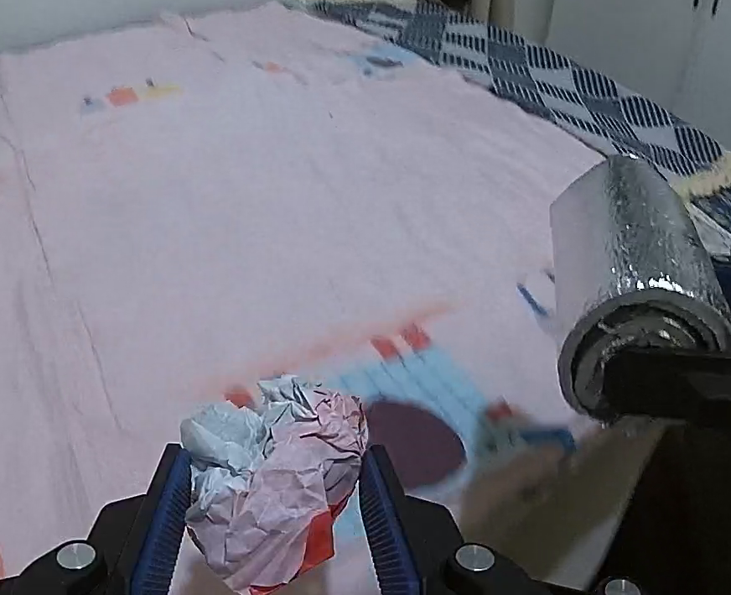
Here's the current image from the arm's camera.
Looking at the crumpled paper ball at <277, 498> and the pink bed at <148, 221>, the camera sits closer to the crumpled paper ball.
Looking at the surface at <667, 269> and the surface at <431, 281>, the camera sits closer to the surface at <667, 269>.
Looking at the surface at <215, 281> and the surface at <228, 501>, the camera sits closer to the surface at <228, 501>.
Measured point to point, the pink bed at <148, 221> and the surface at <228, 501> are 0.27 meters apart.
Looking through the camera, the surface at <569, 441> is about 0.24 meters away.
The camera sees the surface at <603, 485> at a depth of 0.24 meters.
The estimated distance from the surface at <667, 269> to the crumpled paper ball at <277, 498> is 0.10 meters.
